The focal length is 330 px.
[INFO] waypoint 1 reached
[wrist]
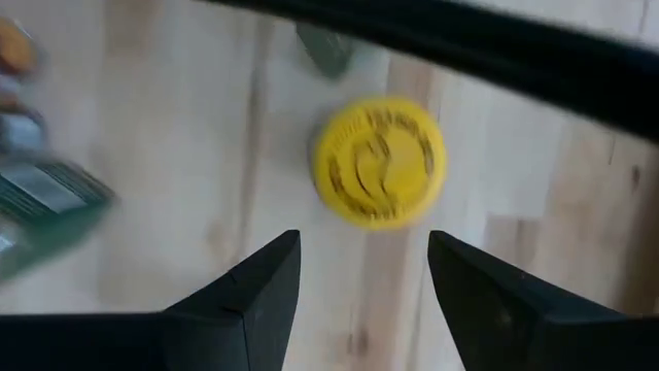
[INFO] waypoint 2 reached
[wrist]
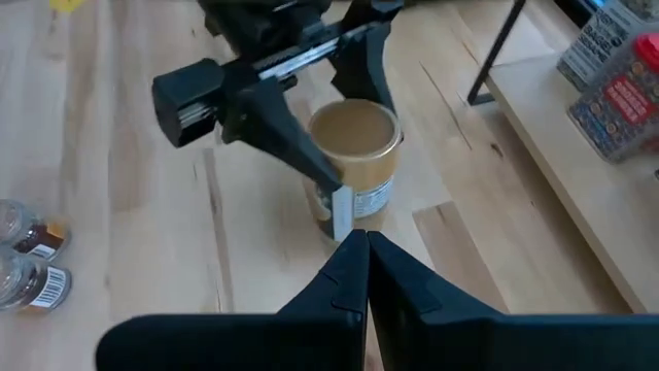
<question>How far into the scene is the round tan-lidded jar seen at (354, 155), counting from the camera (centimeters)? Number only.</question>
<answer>19.9</answer>
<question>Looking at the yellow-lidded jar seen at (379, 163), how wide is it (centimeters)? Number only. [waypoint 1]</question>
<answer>4.8</answer>
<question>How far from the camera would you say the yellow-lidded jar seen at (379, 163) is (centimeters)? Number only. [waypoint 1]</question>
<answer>11.7</answer>
